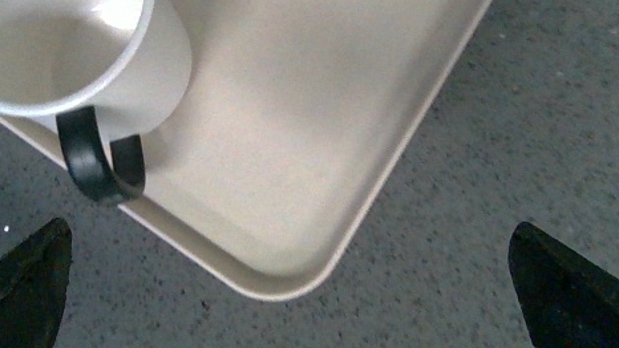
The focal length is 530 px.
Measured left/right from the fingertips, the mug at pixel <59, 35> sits 4.5 inches to the left.
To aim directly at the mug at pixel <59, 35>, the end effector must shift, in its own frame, down.
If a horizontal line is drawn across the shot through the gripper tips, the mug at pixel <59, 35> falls above it.
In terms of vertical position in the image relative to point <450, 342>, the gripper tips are further up.
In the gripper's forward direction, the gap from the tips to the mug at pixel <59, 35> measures 8.0 inches.
